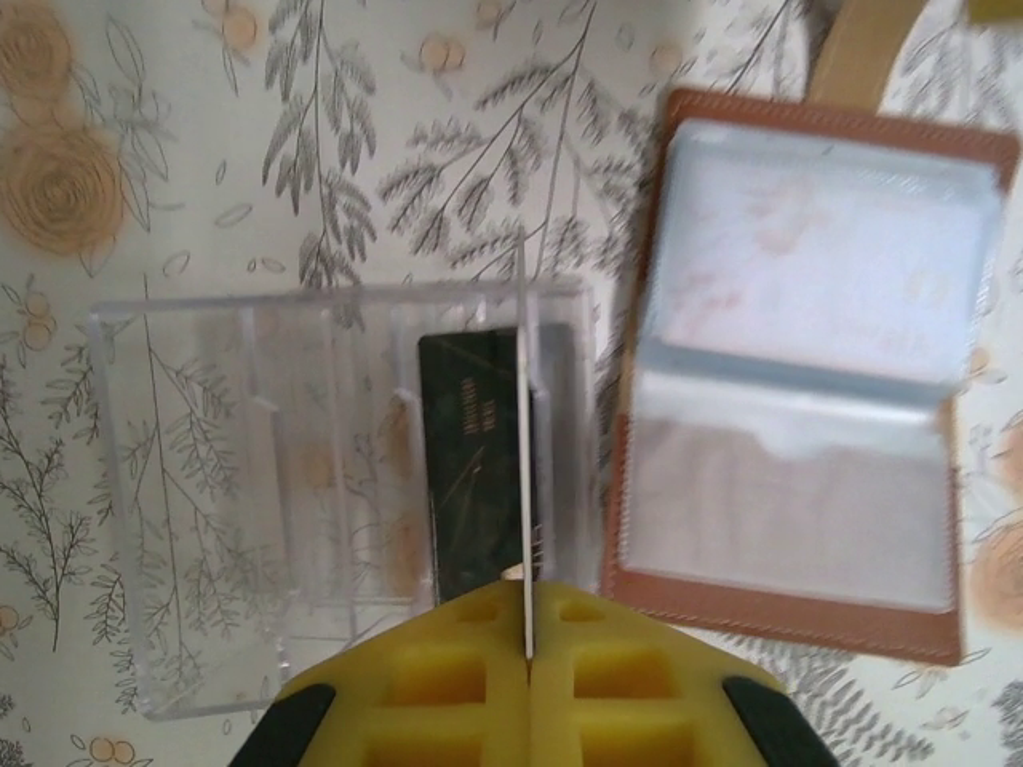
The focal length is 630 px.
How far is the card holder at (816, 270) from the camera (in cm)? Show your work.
True span ~ 15.3 cm
Edge pixels: (776, 636), (837, 109)
Span in the image = sqrt((837 - 776)**2 + (636 - 109)**2) = 531 px
Depth = focal length * true span / span in the image = 630 * 15.3 / 531 = 18.2 cm
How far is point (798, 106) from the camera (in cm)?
18.2
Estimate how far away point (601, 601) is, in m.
0.082
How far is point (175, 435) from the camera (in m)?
0.207
